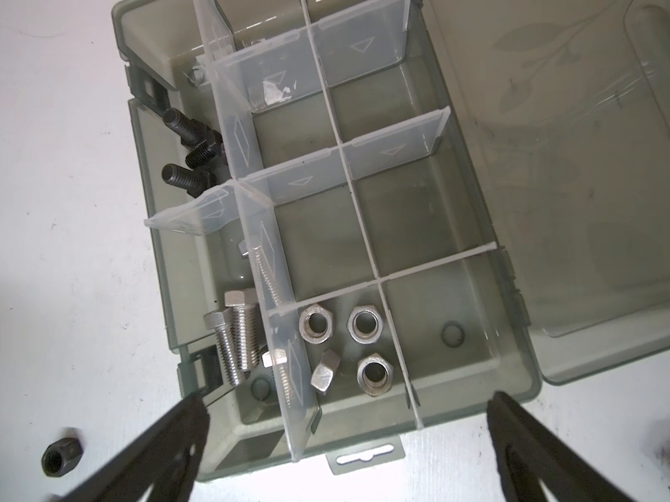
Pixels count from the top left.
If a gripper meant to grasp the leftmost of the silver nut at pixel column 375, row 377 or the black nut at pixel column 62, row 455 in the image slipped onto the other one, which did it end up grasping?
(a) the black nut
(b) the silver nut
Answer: b
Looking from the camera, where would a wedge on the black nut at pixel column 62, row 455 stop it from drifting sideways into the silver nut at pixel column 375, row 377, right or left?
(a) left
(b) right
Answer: b
